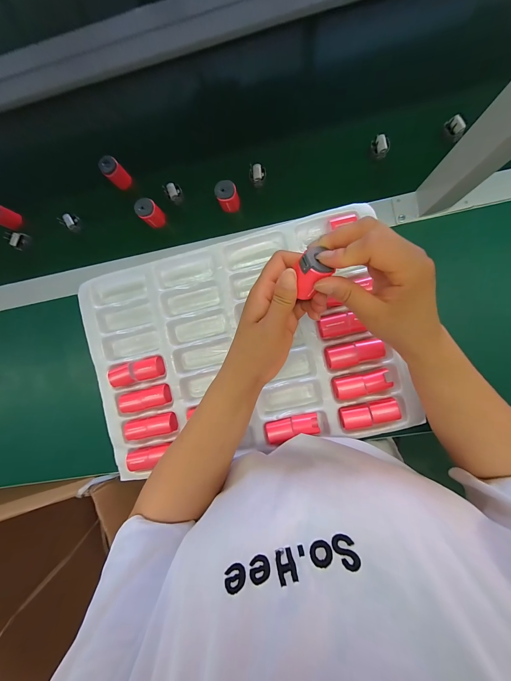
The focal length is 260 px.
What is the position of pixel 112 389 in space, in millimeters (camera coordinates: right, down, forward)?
(-223, 76, 402)

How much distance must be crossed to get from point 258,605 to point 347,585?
0.194 feet

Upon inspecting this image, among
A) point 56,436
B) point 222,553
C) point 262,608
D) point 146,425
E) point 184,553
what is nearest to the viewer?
point 262,608

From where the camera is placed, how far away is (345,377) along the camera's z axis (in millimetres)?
356

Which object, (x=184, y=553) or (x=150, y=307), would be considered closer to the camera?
(x=184, y=553)

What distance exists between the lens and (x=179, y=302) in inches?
15.65

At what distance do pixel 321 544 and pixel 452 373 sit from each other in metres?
0.22

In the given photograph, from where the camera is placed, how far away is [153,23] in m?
0.43

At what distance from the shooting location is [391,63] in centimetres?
49.1

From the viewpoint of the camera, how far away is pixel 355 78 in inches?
21.17

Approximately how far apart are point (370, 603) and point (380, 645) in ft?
0.06

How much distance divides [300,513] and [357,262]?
202 mm

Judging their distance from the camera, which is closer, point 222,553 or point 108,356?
point 222,553

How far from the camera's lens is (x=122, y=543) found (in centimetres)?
26.3

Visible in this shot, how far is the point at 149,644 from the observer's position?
16.8 cm

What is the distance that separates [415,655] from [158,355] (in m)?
0.38

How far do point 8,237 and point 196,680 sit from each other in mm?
583

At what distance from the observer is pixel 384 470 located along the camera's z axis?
242 millimetres

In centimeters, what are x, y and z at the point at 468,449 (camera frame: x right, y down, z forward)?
(23.6, 12.1, 28.6)

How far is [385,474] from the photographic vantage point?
0.780ft

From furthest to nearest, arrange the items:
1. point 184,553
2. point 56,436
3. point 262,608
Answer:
point 56,436 > point 184,553 > point 262,608

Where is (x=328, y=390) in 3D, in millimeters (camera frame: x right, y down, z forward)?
(103, 71, 366)

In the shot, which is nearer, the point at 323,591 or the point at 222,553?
the point at 323,591
